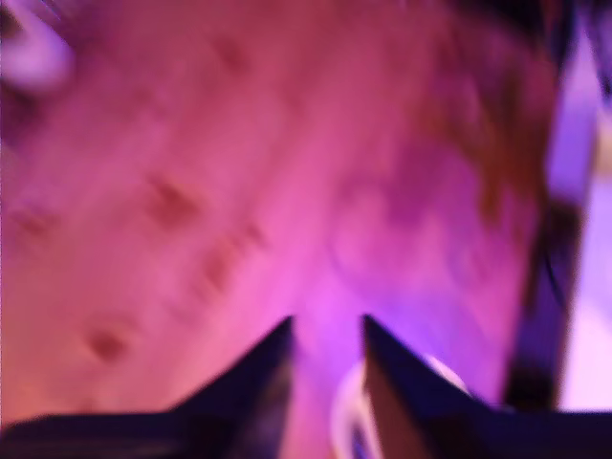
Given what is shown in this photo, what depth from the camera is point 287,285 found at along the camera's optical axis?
37.2 cm

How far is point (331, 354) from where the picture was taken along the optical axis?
1.124 feet

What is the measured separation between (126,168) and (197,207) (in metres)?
0.096

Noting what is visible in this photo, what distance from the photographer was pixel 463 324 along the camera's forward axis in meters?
0.345

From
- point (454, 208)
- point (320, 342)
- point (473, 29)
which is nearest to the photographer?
point (320, 342)

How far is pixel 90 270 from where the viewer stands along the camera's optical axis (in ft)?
1.306

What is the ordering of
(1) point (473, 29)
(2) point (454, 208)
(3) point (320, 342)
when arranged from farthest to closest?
(1) point (473, 29) > (2) point (454, 208) > (3) point (320, 342)

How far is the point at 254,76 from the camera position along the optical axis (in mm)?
505

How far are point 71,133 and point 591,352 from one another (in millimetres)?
533

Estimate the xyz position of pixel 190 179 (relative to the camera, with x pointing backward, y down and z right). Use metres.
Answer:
(-0.437, -0.051, -0.114)

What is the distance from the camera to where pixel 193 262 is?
39.1cm

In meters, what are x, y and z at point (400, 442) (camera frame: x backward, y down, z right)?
(-0.091, 0.044, 0.020)

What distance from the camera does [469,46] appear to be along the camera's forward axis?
19.72 inches

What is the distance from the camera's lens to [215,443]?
67mm

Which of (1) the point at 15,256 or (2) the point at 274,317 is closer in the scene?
(2) the point at 274,317

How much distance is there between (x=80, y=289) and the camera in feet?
1.277

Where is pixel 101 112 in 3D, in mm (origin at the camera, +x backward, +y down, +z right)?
(-496, -134, -230)

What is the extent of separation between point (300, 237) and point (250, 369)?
29.6 cm

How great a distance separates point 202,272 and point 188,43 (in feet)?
1.043

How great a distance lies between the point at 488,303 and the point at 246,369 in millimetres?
302

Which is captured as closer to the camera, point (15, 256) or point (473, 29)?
point (15, 256)

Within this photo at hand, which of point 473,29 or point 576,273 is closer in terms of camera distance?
point 576,273

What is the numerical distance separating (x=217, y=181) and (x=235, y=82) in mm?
140
